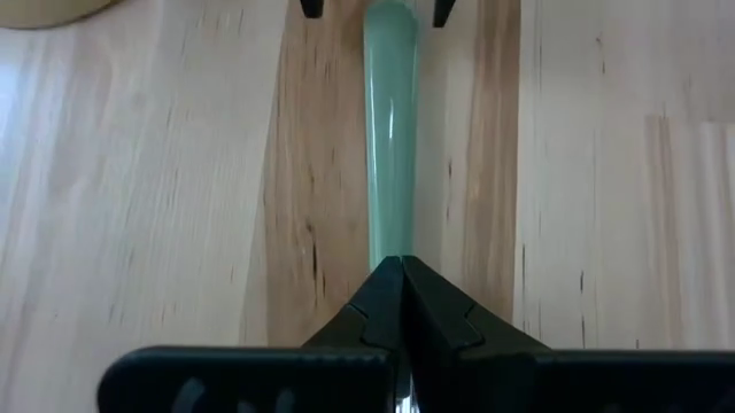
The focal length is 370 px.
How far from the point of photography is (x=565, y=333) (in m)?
0.119

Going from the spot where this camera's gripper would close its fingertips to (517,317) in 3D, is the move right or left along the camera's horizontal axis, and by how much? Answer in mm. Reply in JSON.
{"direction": "right", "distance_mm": 37}

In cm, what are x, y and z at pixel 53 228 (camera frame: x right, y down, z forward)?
(-10.0, 0.6, 11.7)

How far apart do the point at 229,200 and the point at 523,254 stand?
9.8cm

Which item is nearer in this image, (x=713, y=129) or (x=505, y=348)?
(x=505, y=348)

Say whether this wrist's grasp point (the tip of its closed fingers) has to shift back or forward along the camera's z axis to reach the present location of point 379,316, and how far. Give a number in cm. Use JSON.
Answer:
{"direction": "back", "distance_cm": 4.1}

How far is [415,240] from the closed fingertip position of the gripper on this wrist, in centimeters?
1.6

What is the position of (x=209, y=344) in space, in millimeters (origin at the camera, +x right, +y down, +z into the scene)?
(-49, 41, 114)

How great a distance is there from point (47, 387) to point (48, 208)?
0.054 meters

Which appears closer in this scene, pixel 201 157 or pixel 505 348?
pixel 505 348

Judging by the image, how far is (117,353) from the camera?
0.112m

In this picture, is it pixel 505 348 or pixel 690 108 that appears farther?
pixel 690 108

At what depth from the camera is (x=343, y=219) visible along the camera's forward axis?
12.1 cm

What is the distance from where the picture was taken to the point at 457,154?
0.126 metres

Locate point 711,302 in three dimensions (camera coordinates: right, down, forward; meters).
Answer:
(0.113, 0.030, 0.122)

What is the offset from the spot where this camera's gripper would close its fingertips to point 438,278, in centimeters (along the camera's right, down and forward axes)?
(0.6, -0.3, -2.1)

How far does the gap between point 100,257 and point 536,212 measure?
0.142 meters

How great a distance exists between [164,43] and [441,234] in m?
0.115

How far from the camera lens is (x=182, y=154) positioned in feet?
0.401

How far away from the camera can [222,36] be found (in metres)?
0.129

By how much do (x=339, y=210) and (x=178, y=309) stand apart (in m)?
0.059

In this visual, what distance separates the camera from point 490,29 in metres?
0.134

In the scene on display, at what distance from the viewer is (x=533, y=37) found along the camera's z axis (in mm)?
134

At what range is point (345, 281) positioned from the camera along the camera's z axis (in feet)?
0.388
